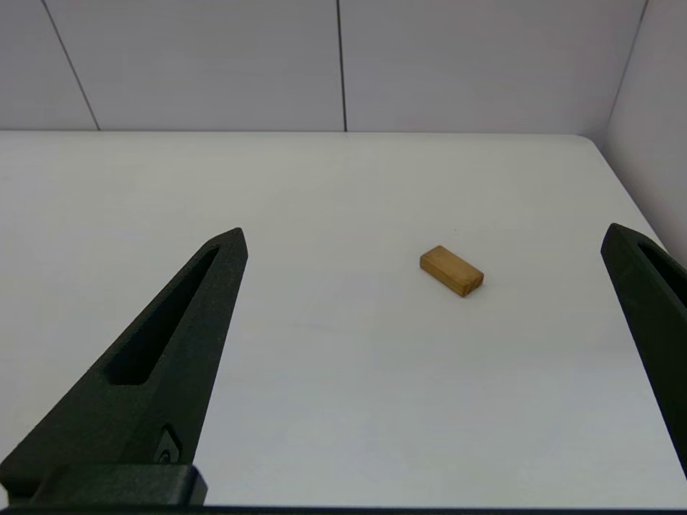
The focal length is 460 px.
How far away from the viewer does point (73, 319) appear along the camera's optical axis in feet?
1.414

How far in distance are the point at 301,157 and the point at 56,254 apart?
315mm

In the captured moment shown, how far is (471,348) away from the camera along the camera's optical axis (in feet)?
1.222

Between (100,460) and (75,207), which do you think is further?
(75,207)

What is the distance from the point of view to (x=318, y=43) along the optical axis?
627 mm

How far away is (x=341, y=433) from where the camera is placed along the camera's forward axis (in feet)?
1.060

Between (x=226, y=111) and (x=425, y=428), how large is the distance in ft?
1.844

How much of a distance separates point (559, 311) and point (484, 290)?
0.068 meters

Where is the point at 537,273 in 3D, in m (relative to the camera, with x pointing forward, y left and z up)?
(0.438, -0.191, -0.016)

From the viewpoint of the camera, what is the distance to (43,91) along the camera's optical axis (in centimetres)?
71.6

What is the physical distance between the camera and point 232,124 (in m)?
0.719

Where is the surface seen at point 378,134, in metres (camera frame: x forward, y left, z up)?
(0.696, -0.054, 0.185)

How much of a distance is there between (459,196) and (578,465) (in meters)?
0.338

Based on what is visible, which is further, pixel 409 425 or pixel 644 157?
pixel 644 157

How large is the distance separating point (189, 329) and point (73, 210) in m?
0.568

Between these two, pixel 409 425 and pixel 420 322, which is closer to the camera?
pixel 409 425

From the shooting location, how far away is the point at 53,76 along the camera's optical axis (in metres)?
0.699

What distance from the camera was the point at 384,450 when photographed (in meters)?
0.310

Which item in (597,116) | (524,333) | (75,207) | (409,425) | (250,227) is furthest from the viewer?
(597,116)

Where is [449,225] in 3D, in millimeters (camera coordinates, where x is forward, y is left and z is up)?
(508, -119, 35)

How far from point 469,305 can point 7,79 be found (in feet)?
2.411

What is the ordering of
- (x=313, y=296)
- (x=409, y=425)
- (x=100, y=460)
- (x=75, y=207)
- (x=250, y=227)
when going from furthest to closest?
1. (x=75, y=207)
2. (x=250, y=227)
3. (x=313, y=296)
4. (x=409, y=425)
5. (x=100, y=460)

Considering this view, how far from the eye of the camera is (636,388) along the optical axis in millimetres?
332
